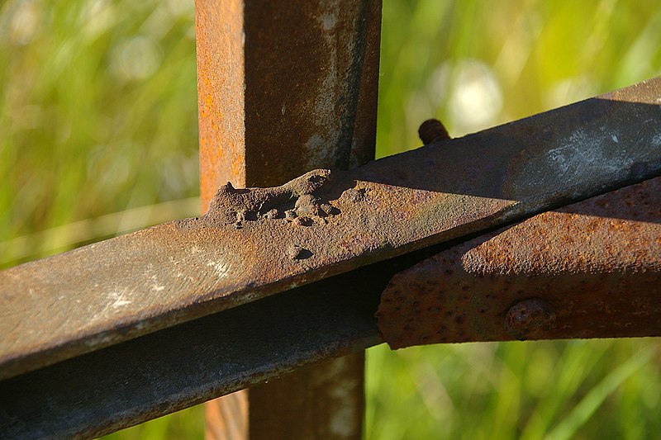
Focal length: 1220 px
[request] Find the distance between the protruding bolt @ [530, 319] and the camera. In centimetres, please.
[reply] 28.1 centimetres
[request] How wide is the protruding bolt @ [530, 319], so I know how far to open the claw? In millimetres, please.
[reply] 12 millimetres
